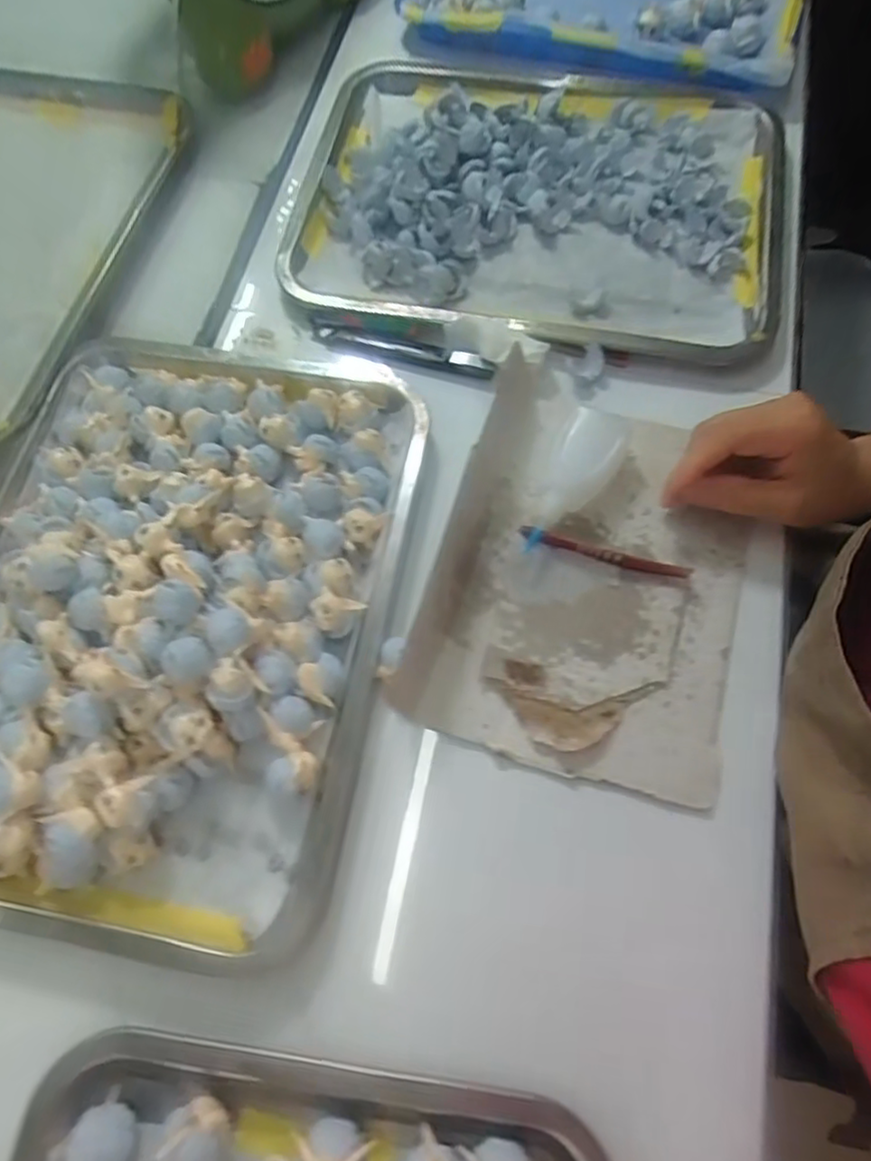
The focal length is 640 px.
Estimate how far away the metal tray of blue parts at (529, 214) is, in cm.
48.1
